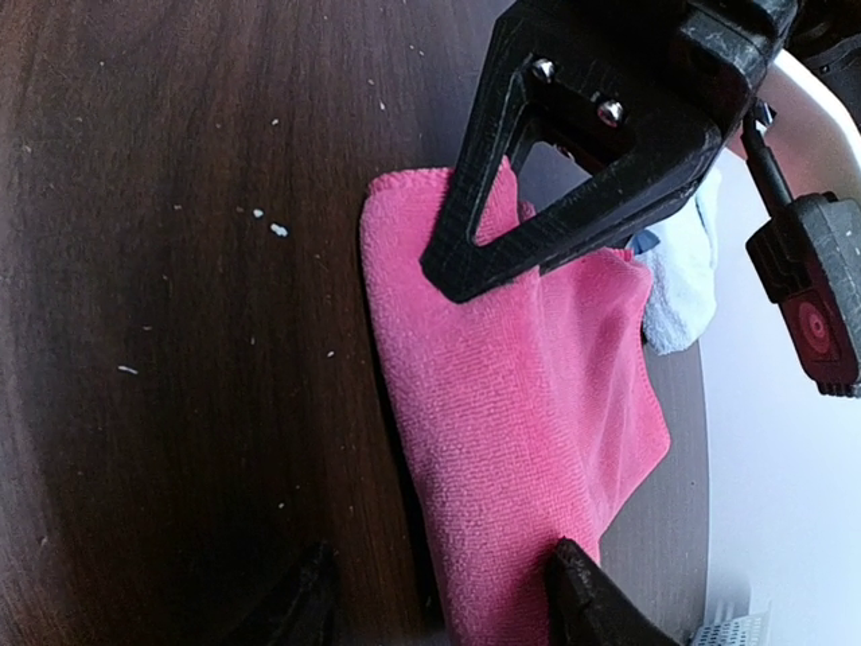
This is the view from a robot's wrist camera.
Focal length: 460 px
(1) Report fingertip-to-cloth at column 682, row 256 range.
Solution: 32.6 centimetres
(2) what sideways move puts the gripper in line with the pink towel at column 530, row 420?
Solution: 2.2 centimetres to the right
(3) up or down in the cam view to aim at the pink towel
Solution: up
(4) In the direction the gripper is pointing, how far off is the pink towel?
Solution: 3.0 centimetres
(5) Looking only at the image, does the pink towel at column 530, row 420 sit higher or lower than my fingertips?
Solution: higher
